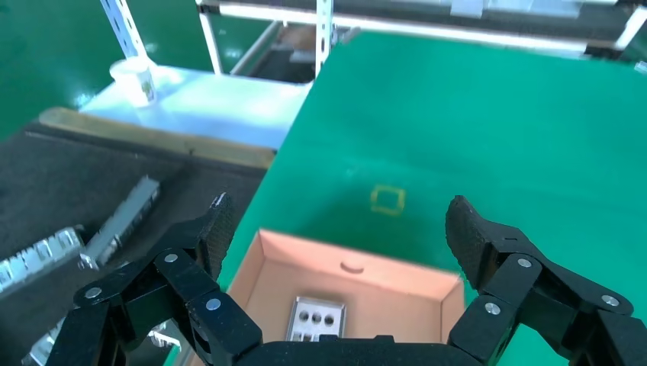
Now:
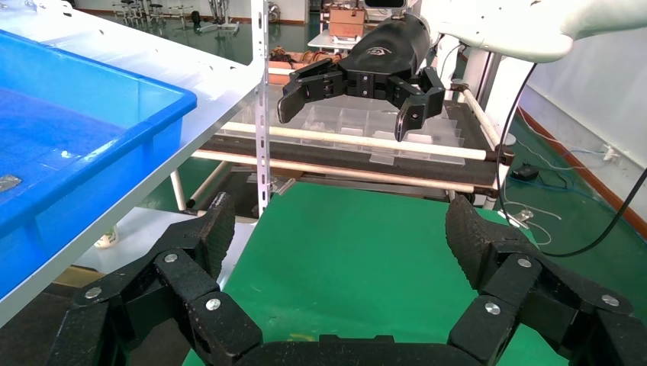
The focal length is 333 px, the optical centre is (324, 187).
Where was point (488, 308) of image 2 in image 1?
on the gripper
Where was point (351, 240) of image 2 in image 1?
[439, 92]
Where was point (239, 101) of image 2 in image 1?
out of view
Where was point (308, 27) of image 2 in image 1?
out of view
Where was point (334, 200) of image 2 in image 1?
[412, 50]
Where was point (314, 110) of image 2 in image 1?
out of view
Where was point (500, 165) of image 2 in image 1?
[636, 12]
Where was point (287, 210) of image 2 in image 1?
[352, 60]
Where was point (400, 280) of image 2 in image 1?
[509, 136]
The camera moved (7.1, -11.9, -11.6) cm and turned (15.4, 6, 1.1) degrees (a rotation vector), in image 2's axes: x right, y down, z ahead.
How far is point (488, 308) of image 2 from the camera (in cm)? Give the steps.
Match in image 1: it moves with the camera, so can't triangulate
Depth by eye: about 8.4 cm
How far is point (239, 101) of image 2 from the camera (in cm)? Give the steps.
Match in image 1: out of view, so can't triangulate
Depth by eye: about 53.2 cm
